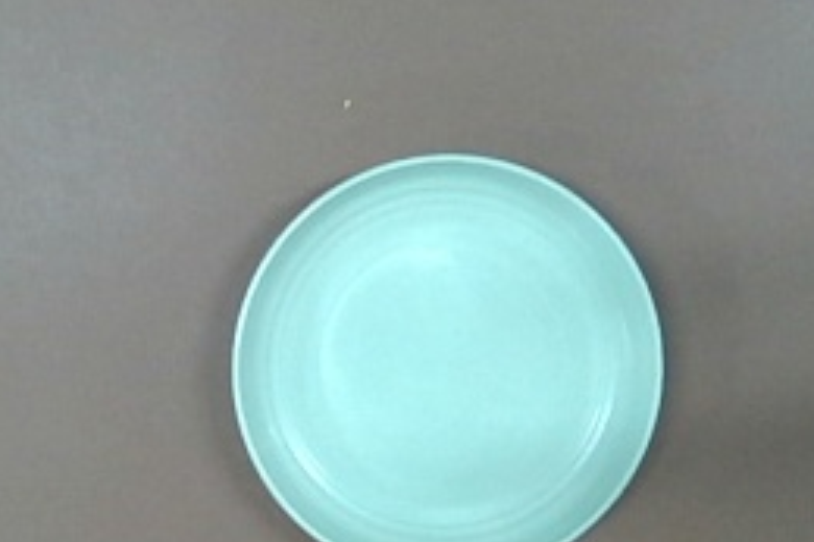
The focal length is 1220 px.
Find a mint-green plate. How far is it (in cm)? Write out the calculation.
Location: (449, 327)
Edge pixels: (298, 519), (599, 218)
Size in pixels = sqrt((599 - 298)^2 + (519 - 218)^2) = 426 px
True size: about 18.5 cm
Depth = focal length * true size / size in pixels = 1220 * 18.5 / 426 = 53.0 cm
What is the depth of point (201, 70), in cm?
52.4
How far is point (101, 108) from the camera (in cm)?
52.7
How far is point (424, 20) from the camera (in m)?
0.518
